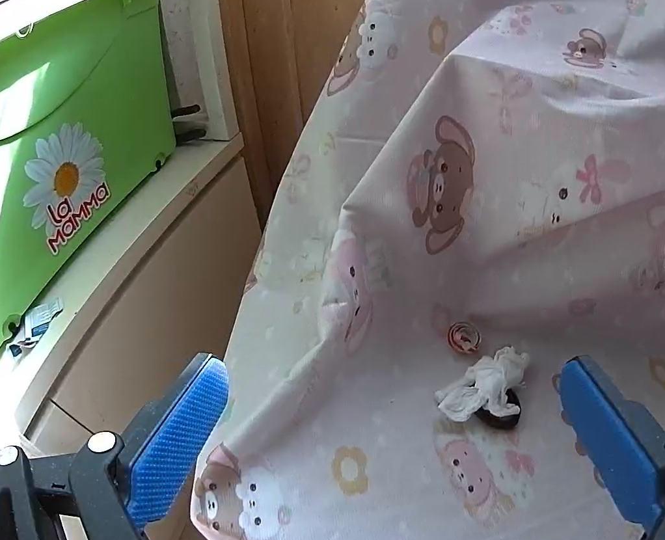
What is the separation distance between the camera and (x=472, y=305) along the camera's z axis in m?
0.30

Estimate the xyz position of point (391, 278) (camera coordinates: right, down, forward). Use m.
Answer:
(0.044, 0.006, 0.298)

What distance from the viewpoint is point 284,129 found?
707 mm

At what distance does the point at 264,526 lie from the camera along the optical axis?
21.9 centimetres

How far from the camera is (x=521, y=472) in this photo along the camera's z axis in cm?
22.2

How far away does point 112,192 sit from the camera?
1.359 feet

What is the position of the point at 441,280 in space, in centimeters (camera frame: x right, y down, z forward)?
(8.4, 0.8, 30.2)

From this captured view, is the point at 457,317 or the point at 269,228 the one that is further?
the point at 269,228

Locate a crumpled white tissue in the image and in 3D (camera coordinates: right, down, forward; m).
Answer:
(484, 384), at (0.100, 0.079, 0.248)

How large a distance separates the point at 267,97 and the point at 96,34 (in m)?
0.40

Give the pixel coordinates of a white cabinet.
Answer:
[135, 264]

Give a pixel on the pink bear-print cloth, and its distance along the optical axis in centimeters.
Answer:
(557, 211), 22.4 centimeters

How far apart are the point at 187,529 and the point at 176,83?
721 millimetres

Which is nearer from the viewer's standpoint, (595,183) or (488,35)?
(595,183)

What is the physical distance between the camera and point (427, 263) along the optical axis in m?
0.29

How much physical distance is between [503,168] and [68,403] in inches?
17.69

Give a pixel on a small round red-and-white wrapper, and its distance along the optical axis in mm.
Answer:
(462, 334), 297 mm

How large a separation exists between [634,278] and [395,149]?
0.20 m

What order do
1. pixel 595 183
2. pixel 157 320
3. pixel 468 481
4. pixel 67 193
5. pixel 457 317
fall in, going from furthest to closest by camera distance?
1. pixel 157 320
2. pixel 67 193
3. pixel 457 317
4. pixel 468 481
5. pixel 595 183

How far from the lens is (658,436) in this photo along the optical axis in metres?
0.06

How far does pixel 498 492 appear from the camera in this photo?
0.22 m
